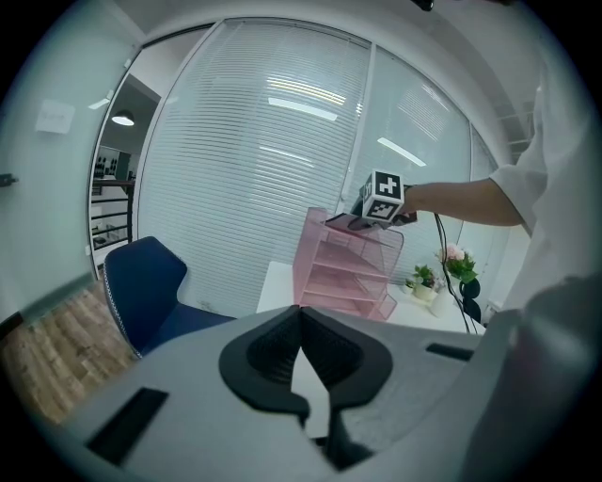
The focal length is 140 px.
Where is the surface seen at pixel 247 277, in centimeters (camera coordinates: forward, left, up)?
(67.0, 26.6, -18.7)

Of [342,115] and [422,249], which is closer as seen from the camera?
[342,115]

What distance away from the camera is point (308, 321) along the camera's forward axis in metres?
0.092

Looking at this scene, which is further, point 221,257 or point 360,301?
point 221,257

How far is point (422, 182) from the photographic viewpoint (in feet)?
2.162

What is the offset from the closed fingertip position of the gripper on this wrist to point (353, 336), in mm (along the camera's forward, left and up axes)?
(-47, -19, 3)

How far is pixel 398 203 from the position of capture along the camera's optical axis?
0.751 ft

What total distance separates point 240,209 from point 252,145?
30.2cm

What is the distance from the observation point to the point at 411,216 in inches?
11.61

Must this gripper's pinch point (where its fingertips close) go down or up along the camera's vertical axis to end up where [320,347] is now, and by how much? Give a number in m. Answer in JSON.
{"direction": "down", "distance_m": 0.018}

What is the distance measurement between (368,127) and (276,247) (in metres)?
0.777

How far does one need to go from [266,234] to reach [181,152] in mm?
627

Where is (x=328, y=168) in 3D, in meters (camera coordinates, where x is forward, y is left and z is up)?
(0.609, -0.127, 0.332)

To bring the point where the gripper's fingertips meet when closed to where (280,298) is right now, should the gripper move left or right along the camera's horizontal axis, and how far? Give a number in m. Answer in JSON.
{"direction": "left", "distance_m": 0.071}

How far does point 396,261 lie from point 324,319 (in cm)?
36.5

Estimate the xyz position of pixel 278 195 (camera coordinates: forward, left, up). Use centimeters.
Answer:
(61.4, 10.0, 19.8)

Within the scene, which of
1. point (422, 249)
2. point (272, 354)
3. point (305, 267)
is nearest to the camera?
point (272, 354)

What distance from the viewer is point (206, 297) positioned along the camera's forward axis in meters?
0.672

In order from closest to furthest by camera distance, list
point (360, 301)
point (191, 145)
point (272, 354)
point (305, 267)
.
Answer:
1. point (272, 354)
2. point (305, 267)
3. point (360, 301)
4. point (191, 145)

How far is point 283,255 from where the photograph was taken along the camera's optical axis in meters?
0.665

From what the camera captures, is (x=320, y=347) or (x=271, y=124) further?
(x=271, y=124)

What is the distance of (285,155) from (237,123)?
0.966 feet

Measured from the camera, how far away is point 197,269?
0.639 m

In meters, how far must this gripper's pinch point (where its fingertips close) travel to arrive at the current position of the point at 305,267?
0.273

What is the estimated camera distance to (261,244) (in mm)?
647

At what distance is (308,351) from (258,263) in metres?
0.608

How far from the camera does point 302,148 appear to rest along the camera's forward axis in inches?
22.92
